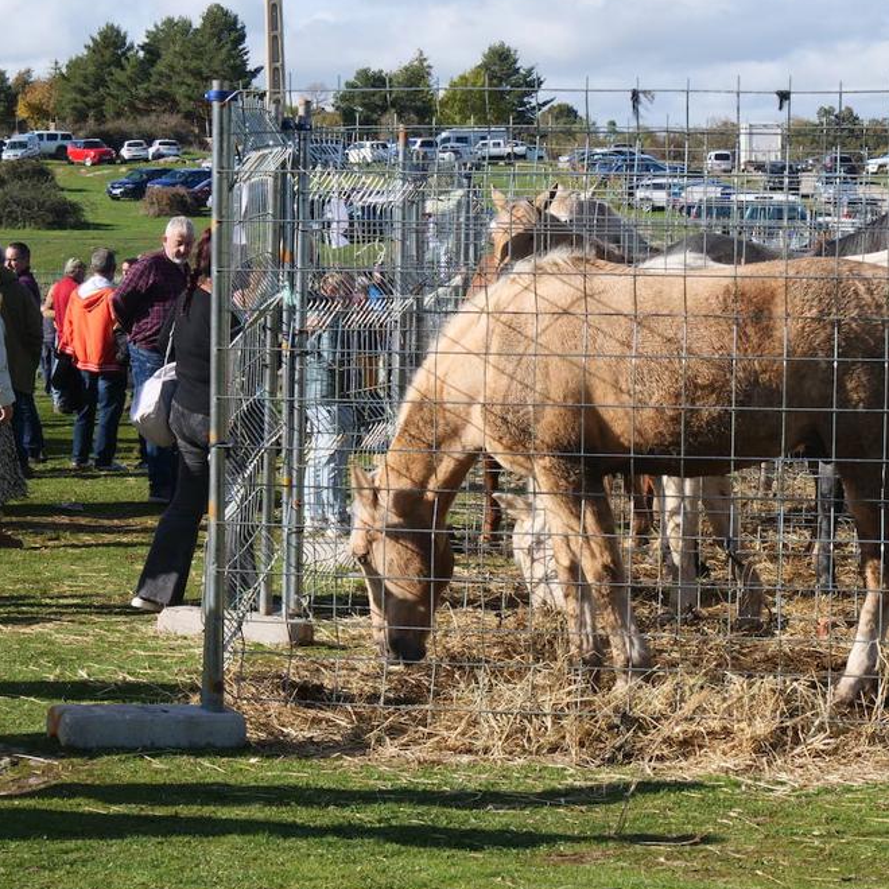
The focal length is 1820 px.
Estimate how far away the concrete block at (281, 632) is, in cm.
848.4
